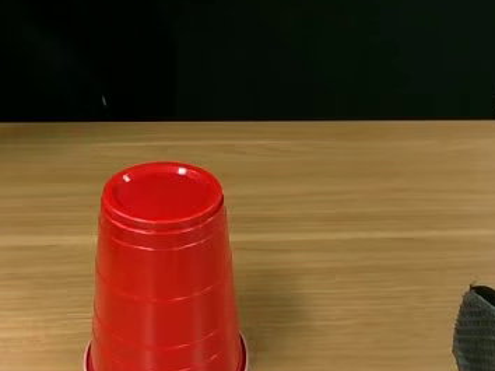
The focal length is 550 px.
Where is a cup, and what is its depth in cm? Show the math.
Location: (165, 361)
Endpoints: (95, 295), (234, 295)
Span in pixels = 234 − 95 = 139 px
Physical span ≈ 7.3 cm
Distance = focal length × physical span ÷ span in pixels = 550 × 7.3 ÷ 139 = 28.9 cm
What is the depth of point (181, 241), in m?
0.256
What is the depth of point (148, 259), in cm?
25.6
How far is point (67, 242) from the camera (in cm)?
42.7
